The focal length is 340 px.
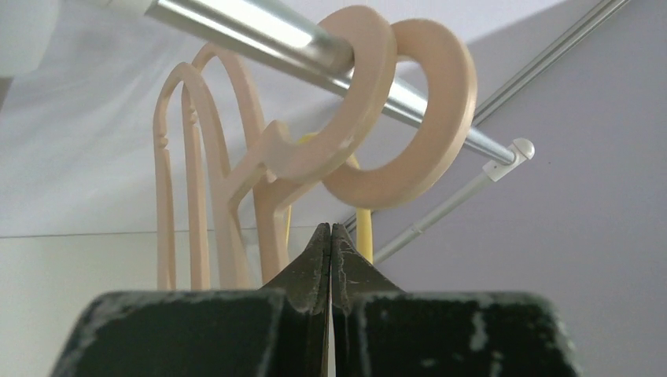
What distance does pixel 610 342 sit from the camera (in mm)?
669

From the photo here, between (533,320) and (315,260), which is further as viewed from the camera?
(315,260)

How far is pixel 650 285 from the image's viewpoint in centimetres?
63.7

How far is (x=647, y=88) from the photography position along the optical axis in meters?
0.66

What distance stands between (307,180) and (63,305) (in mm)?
539

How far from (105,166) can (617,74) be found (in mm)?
946

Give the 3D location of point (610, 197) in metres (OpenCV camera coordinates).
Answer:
(0.563, 0.015, 0.683)

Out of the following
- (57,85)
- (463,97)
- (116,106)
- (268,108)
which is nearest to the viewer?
(463,97)

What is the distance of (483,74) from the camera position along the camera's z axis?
0.72 meters

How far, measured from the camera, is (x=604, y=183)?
0.69 m

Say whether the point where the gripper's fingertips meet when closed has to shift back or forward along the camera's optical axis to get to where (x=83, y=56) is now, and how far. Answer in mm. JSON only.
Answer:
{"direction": "forward", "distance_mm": 182}

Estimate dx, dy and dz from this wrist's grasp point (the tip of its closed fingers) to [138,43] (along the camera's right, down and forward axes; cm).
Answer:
(-20.1, -16.9, 19.6)

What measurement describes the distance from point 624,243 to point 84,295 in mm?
967

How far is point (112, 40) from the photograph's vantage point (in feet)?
1.09

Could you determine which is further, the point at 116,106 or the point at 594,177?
the point at 594,177

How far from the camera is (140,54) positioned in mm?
355

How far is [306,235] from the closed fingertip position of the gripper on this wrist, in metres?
0.80

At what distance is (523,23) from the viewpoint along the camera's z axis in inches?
24.78

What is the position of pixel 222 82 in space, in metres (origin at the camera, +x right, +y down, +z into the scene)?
(-0.137, -0.131, 0.408)

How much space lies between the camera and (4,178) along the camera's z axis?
40.4 cm

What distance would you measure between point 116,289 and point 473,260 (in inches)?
29.99

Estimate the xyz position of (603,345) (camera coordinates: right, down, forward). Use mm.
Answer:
(541, 315, 674)

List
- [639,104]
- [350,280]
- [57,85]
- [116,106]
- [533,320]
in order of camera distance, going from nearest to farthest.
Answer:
[533,320], [350,280], [57,85], [116,106], [639,104]

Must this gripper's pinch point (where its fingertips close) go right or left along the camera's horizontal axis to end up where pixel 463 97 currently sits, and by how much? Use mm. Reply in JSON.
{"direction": "right", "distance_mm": 45}

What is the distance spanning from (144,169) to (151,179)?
2.9 cm

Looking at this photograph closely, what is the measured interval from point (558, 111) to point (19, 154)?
947mm
